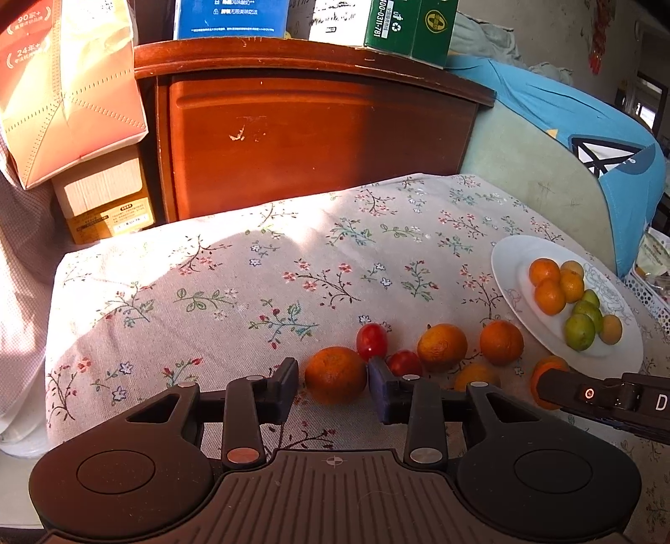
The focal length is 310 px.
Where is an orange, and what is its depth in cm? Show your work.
Location: (336, 373)
Endpoints: (334, 346), (337, 403)
Span in the image = √((337 - 334)² + (403 - 346)²) = 57 px
Physical span ≈ 3.0 cm
Depth = focal length · physical span / span in the image = 310 · 3.0 / 57 = 16.3 cm
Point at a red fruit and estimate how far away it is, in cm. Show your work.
Location: (371, 339)
Endpoints: (356, 342), (387, 342)
Span in the image = 387 - 356 = 31 px
Physical span ≈ 1.9 cm
Depth = focal length · physical span / span in the image = 310 · 1.9 / 31 = 19.0 cm
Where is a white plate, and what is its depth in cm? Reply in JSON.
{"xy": [513, 255], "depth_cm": 28.7}
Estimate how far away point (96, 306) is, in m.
0.175
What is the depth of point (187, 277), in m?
0.215
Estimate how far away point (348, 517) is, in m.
0.042
